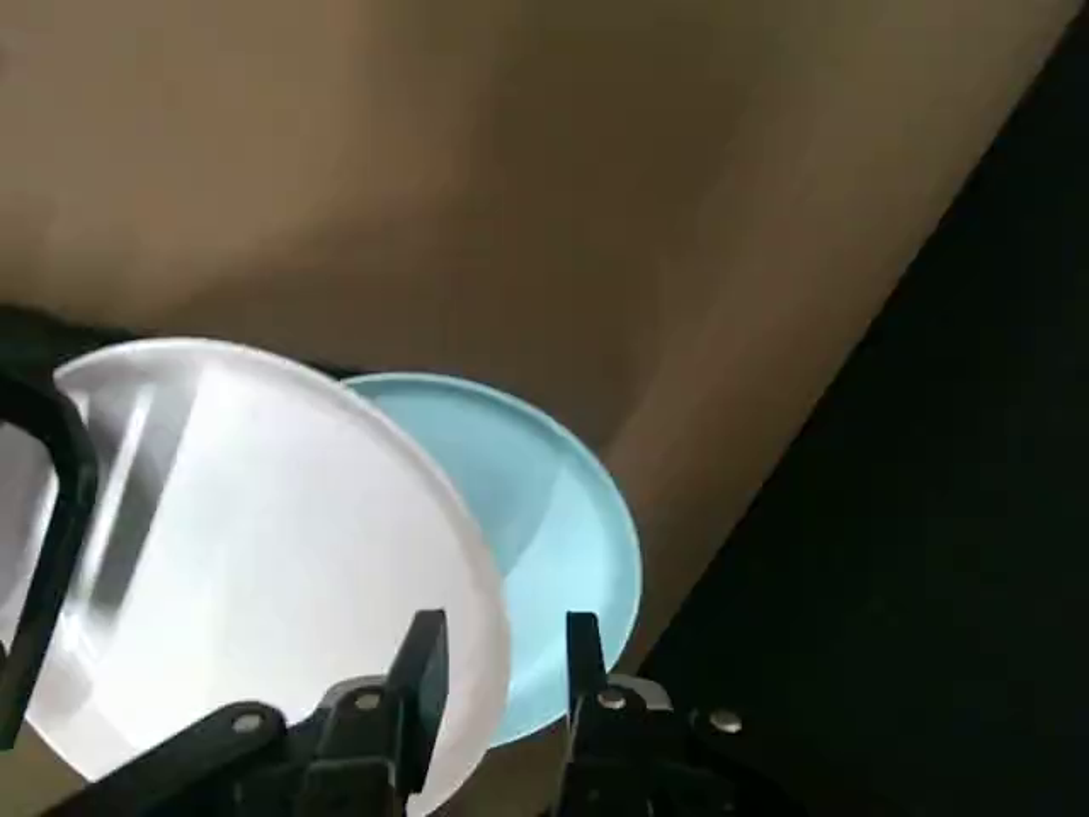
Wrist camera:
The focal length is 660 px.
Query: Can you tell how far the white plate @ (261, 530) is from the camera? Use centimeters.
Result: 20.3 centimetres
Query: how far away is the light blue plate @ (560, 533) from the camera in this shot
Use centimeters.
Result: 30.8 centimetres
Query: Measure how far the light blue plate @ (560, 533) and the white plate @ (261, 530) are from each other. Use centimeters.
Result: 14.3 centimetres
